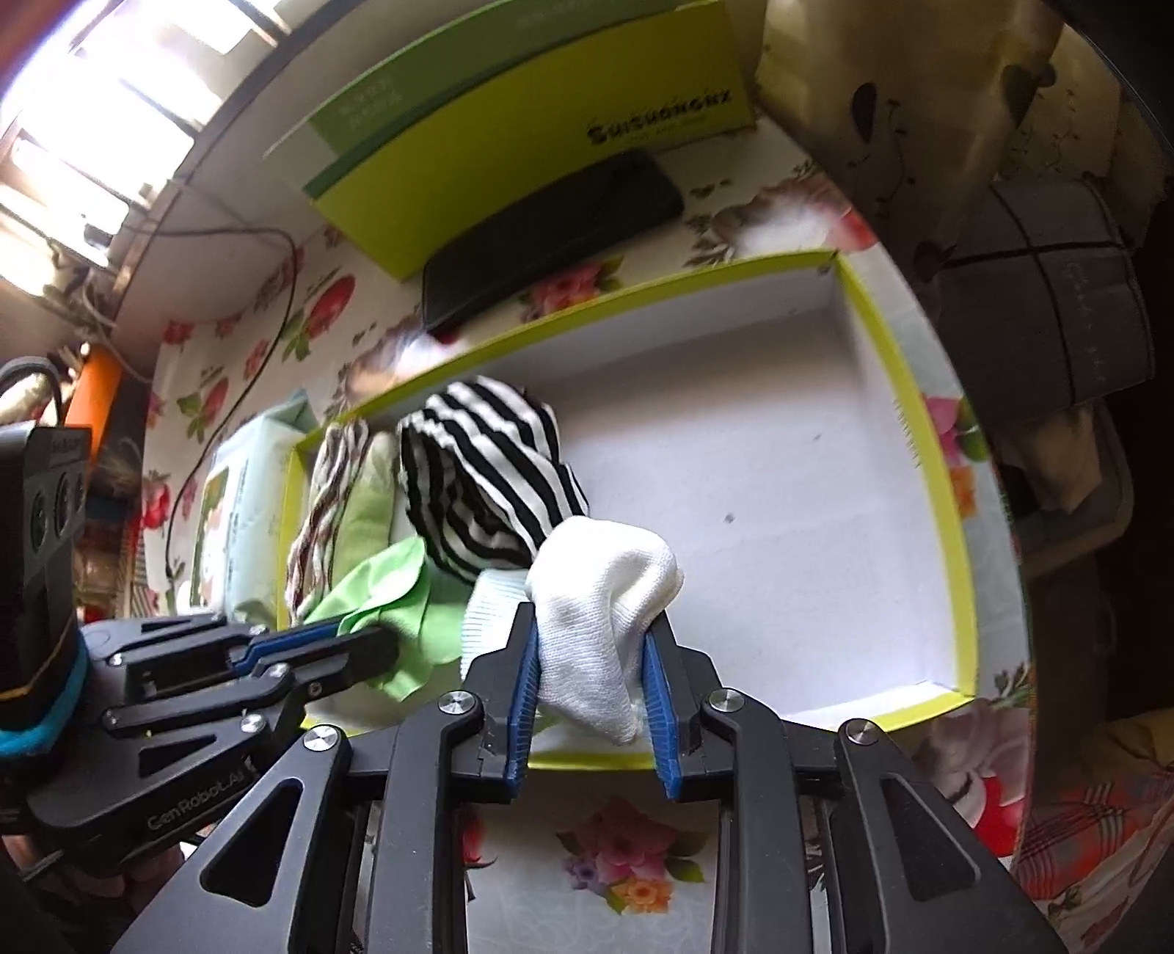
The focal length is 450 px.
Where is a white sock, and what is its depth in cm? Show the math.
Pixel: (601, 577)
Opposite edges: (564, 717), (620, 524)
Apparent size = √((620 - 564)² + (717 - 524)²) = 201 px
True size ≈ 5.1 cm
Distance from the camera = focal length × true size / apparent size = 450 × 5.1 / 201 = 11.4 cm
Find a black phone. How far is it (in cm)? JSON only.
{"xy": [596, 207], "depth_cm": 21.0}
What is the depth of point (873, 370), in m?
0.13
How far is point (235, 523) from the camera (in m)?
0.18
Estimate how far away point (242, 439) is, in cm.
20.4
